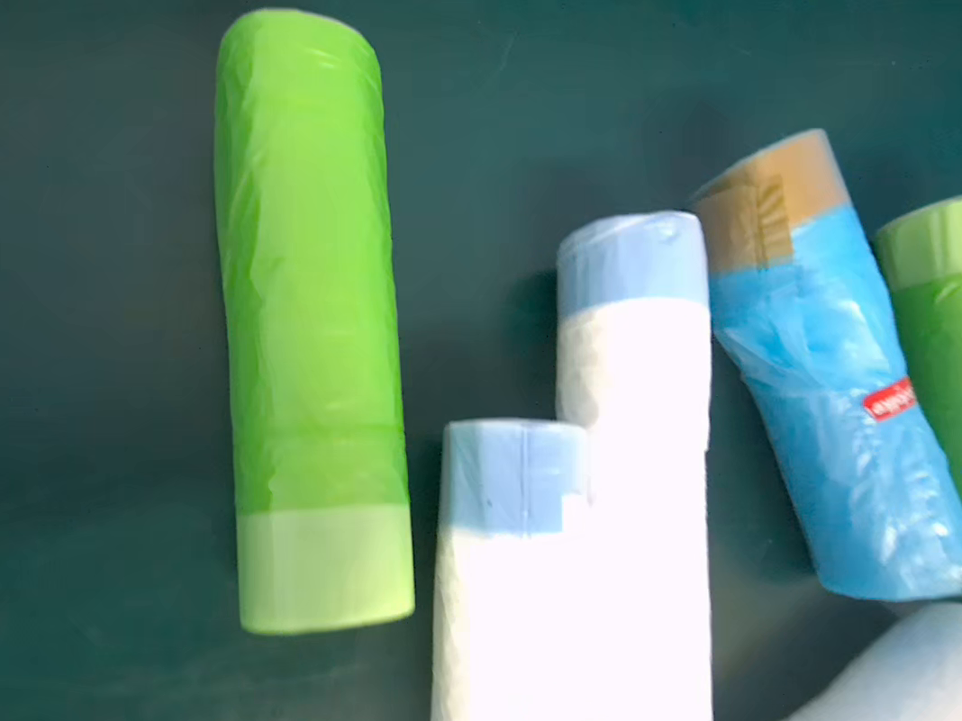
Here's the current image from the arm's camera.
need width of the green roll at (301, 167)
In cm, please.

About 4.2 cm, judging by the image.

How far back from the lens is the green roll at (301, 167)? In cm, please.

It's about 14.7 cm away.

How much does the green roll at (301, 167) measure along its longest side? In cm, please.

close to 14.3 cm

